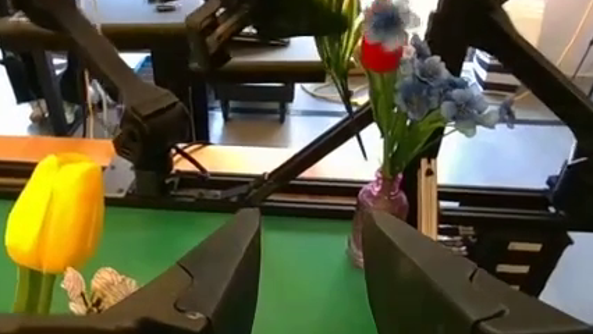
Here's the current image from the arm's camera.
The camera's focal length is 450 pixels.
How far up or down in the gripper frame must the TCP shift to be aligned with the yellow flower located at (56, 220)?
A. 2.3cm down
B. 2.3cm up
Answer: A
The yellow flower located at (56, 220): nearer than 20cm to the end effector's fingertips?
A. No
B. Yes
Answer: B
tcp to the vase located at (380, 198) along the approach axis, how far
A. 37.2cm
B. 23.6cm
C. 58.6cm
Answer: A
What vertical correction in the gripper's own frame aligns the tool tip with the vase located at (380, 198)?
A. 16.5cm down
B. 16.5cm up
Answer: A
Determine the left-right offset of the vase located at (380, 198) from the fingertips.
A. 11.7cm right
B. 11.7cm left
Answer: A
